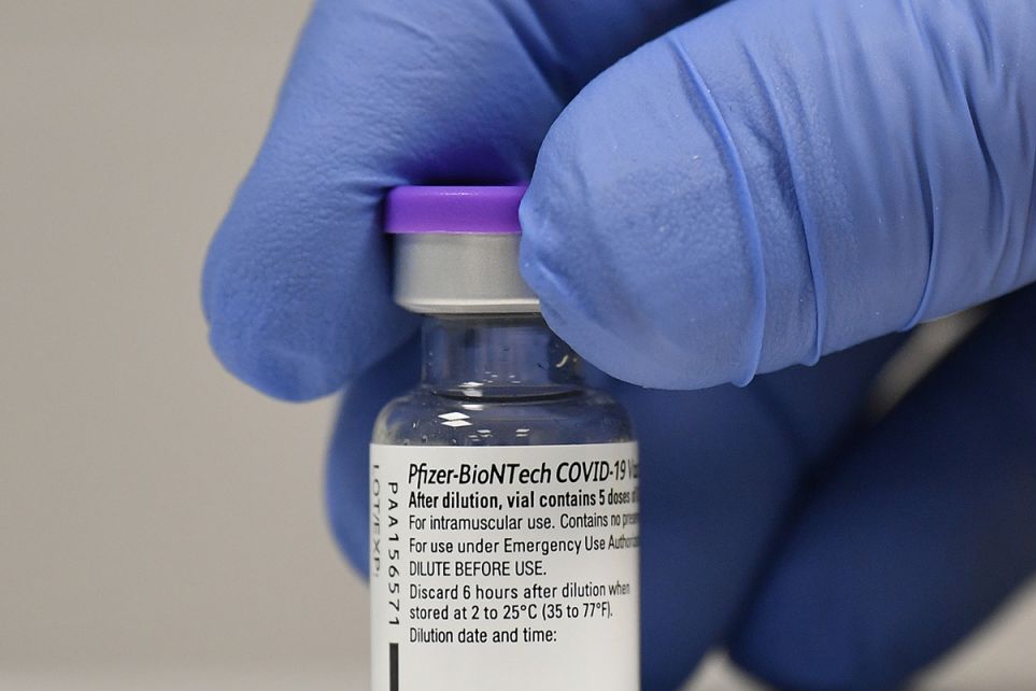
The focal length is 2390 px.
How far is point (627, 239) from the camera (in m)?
0.14
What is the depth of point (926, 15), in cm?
15.3
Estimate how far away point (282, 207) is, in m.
0.16
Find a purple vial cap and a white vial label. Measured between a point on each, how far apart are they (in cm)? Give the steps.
Purple vial cap: pixel (453, 210), depth ≈ 15.0 cm
White vial label: pixel (505, 577), depth ≈ 15.1 cm
Difference in the image plane ≈ 2.3 cm
Depth difference = 15.1 - 15.0 = 0.1 cm
Straight-line distance = sqrt(difference in the image plane^2 + depth difference^2) = sqrt(2.3^2 + 0.1^2) = 2.3 cm
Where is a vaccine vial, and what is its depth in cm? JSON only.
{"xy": [497, 501], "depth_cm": 15.0}
